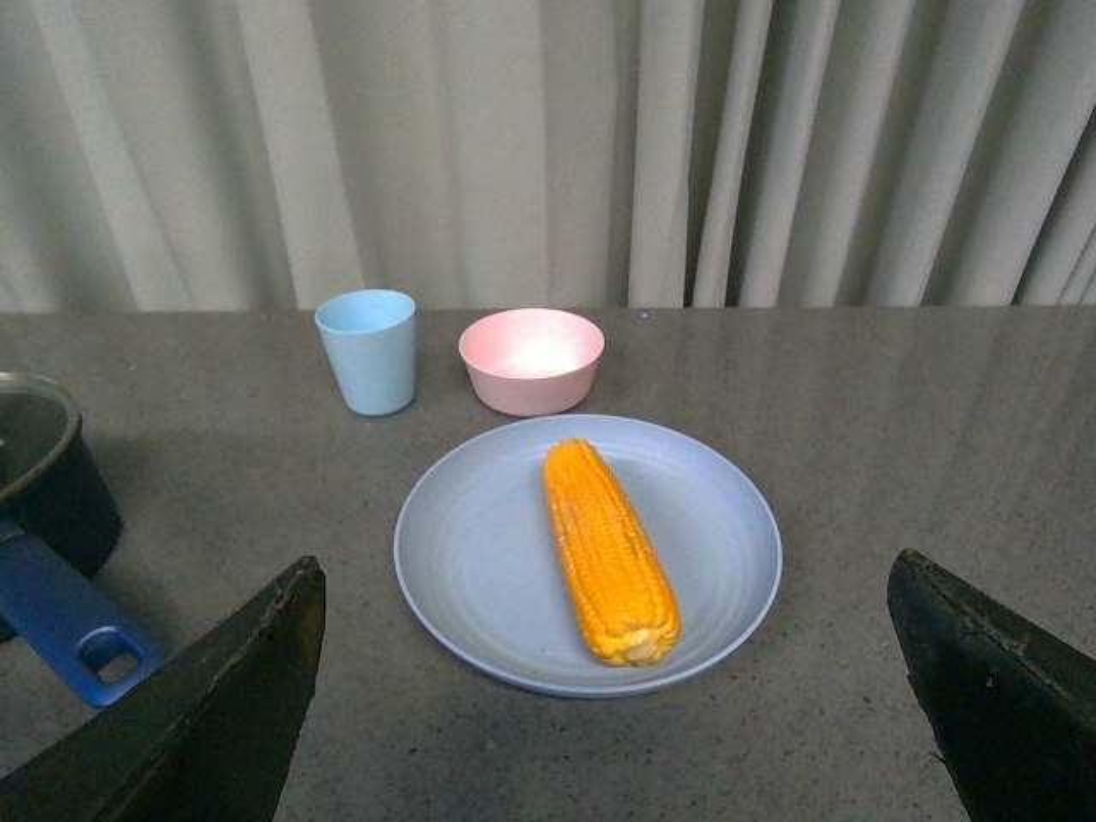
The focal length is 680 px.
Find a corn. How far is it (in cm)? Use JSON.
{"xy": [622, 595], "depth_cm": 33.1}
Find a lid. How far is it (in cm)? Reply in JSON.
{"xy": [40, 415], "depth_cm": 43.0}
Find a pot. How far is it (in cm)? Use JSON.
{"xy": [59, 514], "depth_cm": 36.6}
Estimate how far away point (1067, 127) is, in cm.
59.3
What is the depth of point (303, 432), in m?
0.525
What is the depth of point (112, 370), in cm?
60.2
